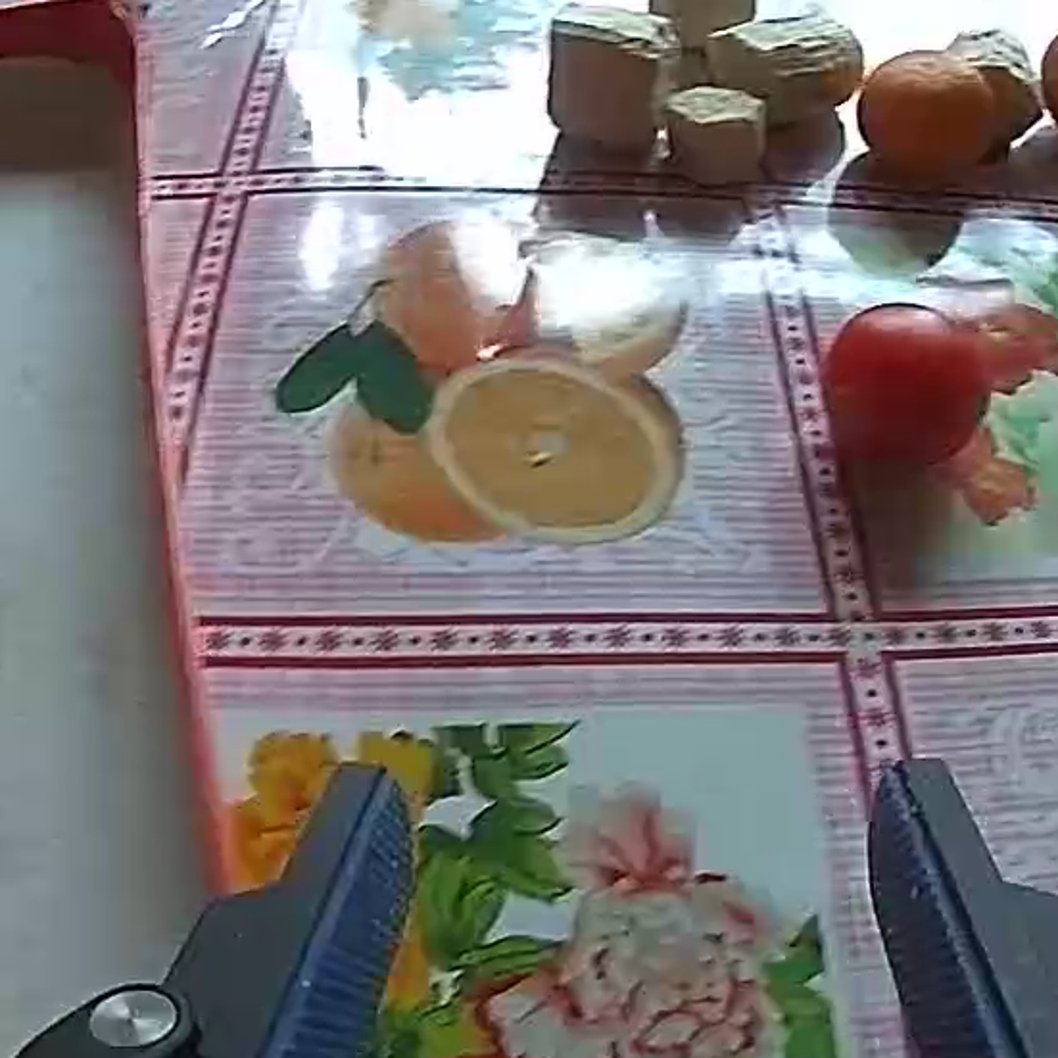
1. Splitting the image down the middle and listing items per half, on which half's list, left or right, does the red tomato at (903, 373) not appear?
left
2. Ignoring the half of the frame that the red tomato at (903, 373) is missing from, which half remains to look at, left or right?
right
